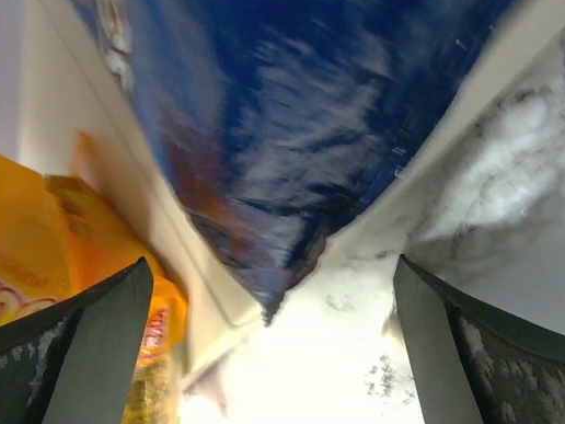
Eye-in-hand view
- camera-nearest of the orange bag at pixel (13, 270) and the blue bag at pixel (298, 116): The blue bag
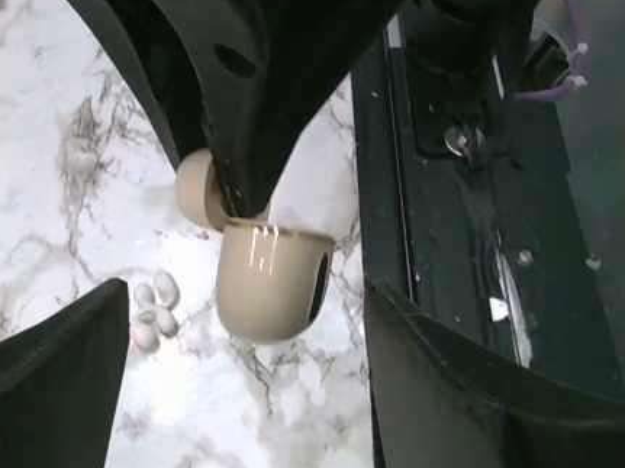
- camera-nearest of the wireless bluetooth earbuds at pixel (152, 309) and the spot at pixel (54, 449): The spot at pixel (54, 449)
